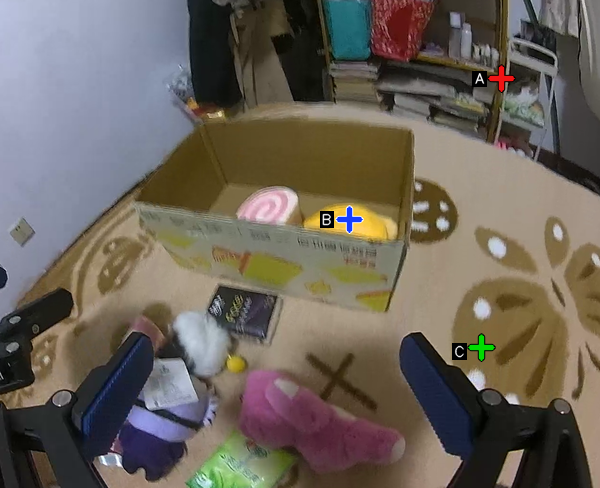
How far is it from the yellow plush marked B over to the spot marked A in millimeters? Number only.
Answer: 967
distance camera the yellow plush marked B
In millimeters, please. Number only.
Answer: 280
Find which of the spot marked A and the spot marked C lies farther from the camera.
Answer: spot marked A
